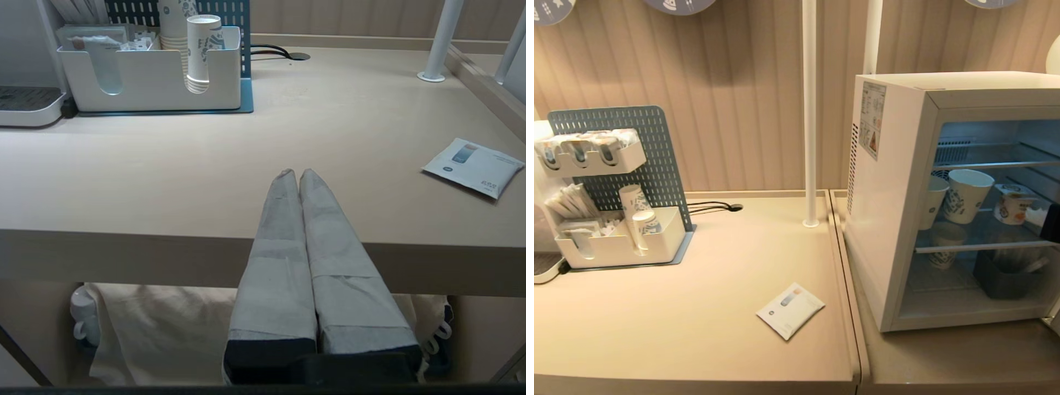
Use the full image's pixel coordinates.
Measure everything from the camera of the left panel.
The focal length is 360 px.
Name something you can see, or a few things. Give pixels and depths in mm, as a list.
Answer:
- white organiser [152,82]: 582 mm

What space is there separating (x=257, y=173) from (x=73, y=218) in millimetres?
228

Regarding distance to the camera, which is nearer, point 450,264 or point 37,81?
point 450,264

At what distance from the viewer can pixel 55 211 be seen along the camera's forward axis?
42.1 centimetres

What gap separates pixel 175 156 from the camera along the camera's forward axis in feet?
1.690

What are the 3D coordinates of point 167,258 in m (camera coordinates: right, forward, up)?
(-0.111, 0.415, -0.071)

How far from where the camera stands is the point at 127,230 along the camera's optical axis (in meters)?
0.395

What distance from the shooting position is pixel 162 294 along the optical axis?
711 mm

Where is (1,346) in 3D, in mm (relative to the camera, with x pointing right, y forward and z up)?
(-416, 565, -237)

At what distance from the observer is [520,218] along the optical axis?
418 millimetres

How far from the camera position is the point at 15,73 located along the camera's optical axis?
2.039 feet

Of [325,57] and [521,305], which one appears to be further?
[325,57]

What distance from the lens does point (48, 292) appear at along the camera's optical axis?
2.135 feet

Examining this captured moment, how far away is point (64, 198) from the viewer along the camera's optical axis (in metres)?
0.439

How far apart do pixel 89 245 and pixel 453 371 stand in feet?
2.442

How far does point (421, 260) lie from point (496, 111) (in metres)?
0.397

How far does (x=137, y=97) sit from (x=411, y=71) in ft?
1.927

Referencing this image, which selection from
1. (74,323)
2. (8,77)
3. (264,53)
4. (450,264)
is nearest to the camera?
(450,264)
